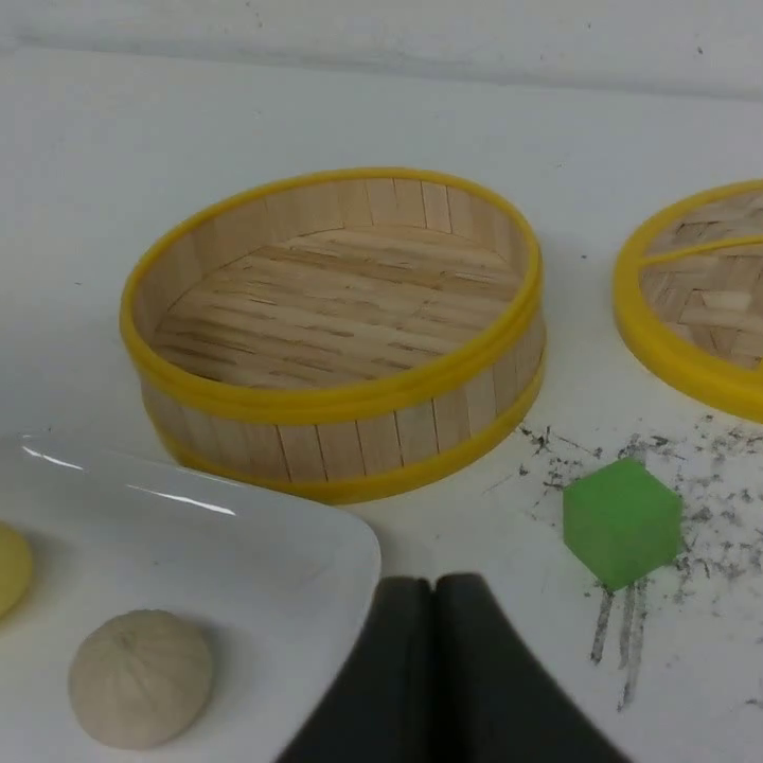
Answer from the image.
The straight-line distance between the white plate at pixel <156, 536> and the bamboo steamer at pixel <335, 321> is 0.153 metres.
